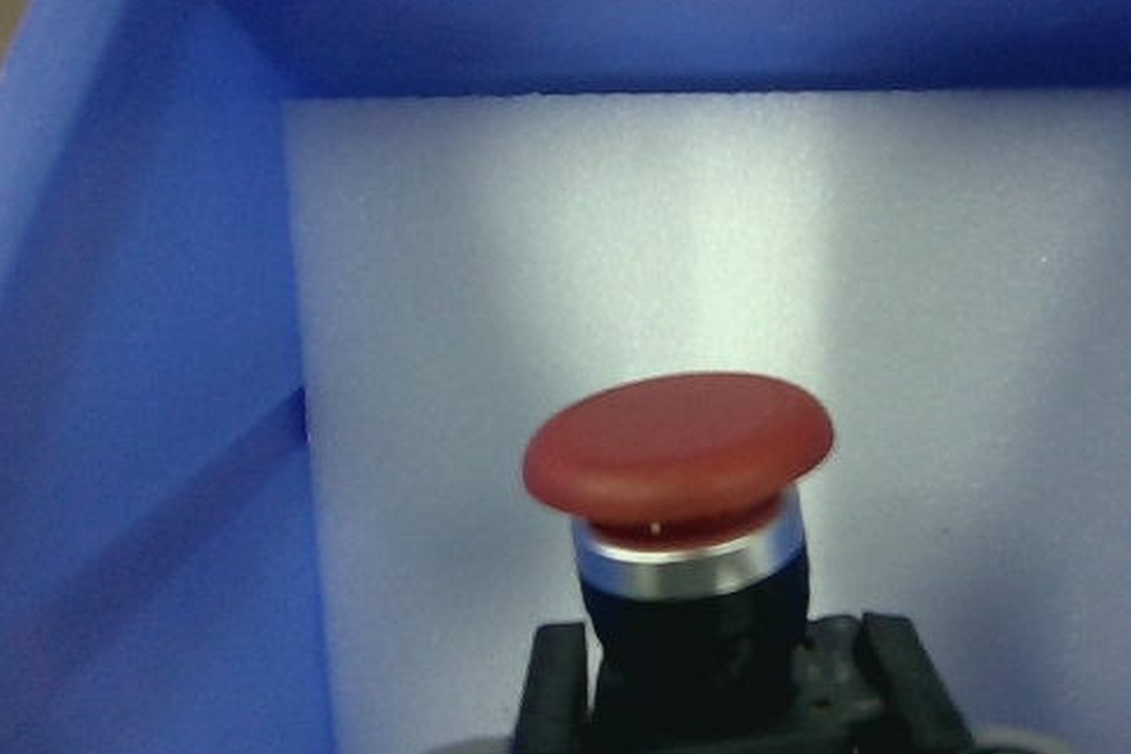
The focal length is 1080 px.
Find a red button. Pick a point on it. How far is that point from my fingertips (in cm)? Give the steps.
Where the fingertips would meet: at (722, 685), depth ≈ 16.0 cm
Red button: at (681, 454), depth ≈ 13.6 cm
Ahead = object depth - fingertip depth = 13.6 - 16.0 = -2.4 cm
Right of the fingertips ≈ -0.7 cm
Down from the fingertips ≈ -3.8 cm
Total distance = √(ahead² + right² + down²) = √((-2.4)² + (-0.7)² + (-3.8)²) = 4.5 cm
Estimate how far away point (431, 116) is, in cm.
19.4
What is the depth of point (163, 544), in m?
0.150
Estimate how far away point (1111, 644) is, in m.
0.211
